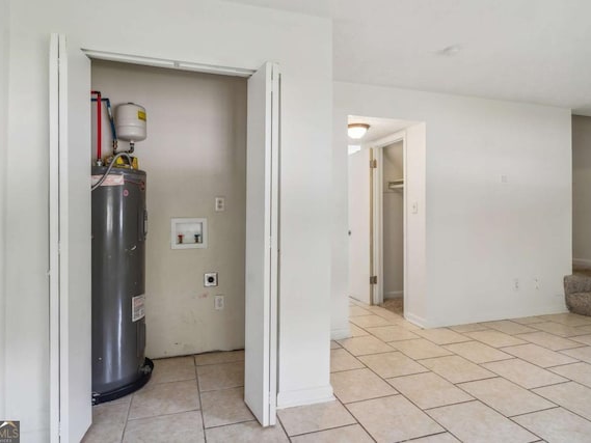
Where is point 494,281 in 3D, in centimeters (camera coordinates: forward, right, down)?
(405, 225, 68)

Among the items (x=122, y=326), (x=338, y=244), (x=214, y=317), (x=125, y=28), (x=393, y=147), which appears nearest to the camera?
(x=125, y=28)

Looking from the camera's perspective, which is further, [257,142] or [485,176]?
[485,176]

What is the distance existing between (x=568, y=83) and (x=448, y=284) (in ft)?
7.58

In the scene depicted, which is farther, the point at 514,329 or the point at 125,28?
the point at 514,329

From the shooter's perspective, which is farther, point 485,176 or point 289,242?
point 485,176

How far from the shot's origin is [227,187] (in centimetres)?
307

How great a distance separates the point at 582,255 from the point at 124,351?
20.3 ft

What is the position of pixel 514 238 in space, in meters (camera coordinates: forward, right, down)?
(4.15, 2.53, 0.19)

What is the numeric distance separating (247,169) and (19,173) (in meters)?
1.19

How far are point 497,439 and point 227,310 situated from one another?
2057 mm

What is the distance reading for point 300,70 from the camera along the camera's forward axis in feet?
7.26

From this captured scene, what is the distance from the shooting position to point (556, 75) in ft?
10.9

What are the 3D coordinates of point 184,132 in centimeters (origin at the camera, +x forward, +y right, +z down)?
(292, -93, -75)

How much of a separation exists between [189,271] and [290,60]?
1.84 meters

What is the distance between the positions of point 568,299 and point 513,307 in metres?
0.83

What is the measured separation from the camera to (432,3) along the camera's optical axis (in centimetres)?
216

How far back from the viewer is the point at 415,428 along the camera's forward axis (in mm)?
1995

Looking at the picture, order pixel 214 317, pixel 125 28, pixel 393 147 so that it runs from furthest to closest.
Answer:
pixel 393 147 → pixel 214 317 → pixel 125 28

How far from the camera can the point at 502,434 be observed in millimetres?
1967

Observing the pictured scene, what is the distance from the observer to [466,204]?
154 inches

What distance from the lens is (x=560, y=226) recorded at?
437 centimetres

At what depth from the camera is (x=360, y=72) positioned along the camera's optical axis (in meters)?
3.23
